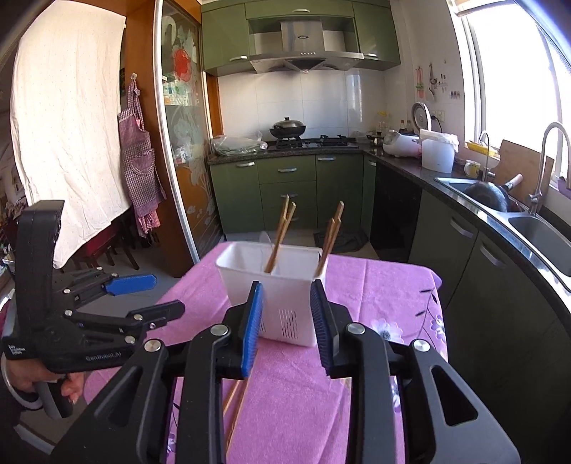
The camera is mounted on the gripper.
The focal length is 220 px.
Query: Need depth of the spot at (343, 223) from the camera.
Result: Approximately 6.3 ft.
Query: Camera-to-spot at (180, 189) range?
Result: Around 4.2 ft.
Query: nearer the camera? the spot at (109, 253) or the spot at (435, 341)
Result: the spot at (435, 341)
Query: In terms of distance from the camera, by what margin does the spot at (211, 227) exceed the spot at (364, 151)?
Result: It's 0.9 ft farther away.
Query: Report the point-to-point distance between the spot at (343, 223) and the spot at (435, 341).
Result: Close to 5.6 ft.
